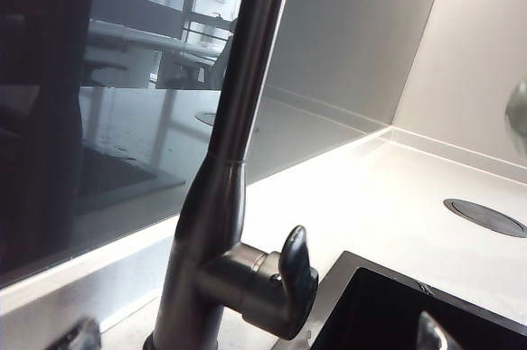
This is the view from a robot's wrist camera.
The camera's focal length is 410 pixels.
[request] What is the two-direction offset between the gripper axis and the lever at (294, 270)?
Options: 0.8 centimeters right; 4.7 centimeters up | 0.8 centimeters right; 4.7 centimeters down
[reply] 0.8 centimeters right; 4.7 centimeters down
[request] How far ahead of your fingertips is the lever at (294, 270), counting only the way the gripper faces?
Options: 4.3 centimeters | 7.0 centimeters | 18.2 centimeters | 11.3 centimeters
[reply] 7.0 centimeters
